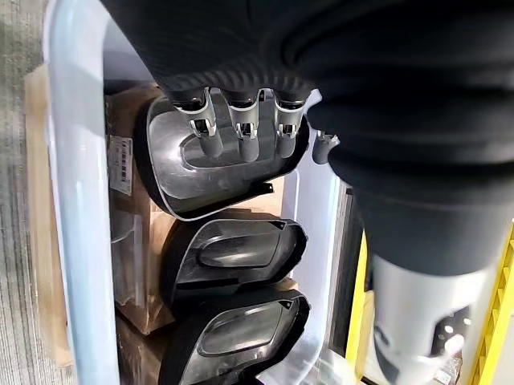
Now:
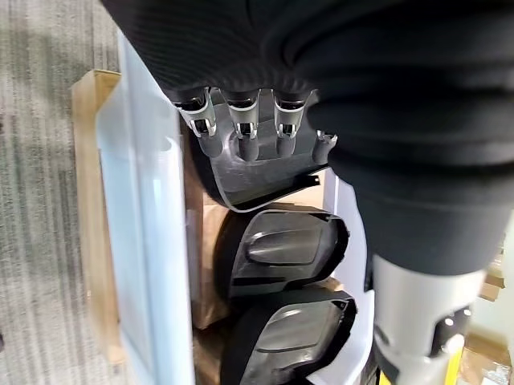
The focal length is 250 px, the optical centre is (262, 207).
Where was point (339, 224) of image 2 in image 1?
[298, 229]
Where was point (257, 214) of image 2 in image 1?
[208, 221]
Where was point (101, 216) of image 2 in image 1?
[48, 215]
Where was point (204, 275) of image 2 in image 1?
[149, 281]
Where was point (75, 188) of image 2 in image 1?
[26, 183]
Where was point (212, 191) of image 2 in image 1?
[157, 198]
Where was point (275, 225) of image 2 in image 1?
[228, 231]
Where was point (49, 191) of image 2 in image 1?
out of view
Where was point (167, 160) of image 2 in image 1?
[90, 173]
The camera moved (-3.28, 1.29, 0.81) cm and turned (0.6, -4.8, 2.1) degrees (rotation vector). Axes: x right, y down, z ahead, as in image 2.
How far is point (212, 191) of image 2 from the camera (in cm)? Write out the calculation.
In image 1: (157, 198)
Lens distortion: small
With the camera's turn undone = (157, 198) rotated by (-0.6, 4.8, -2.1) degrees = (181, 204)
Shift in x = 181 - 212 = -31 px
Pixels from centre = 181 - 262 = -81 px
Depth = (focal length * move right - pixels from centre * move ahead) / shift = (250 * (-3.28) - (-81) * 0.81) / (-31) = (-820 - (-65.61)) / (-31) = -754.39 / (-31) = 24.3 cm
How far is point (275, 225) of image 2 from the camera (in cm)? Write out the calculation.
In image 1: (228, 231)
Lens distortion: small
With the camera's turn undone = (228, 231) rotated by (-0.6, 4.8, -2.1) degrees = (250, 234)
Shift in x = 250 - 275 = -25 px
Pixels from centre = 250 - 262 = -12 px
Depth = (focal length * move right - pixels from centre * move ahead) / shift = (250 * (-3.28) - (-12) * 0.81) / (-25) = (-820 - (-9.72)) / (-25) = -810.28 / (-25) = 32.4 cm
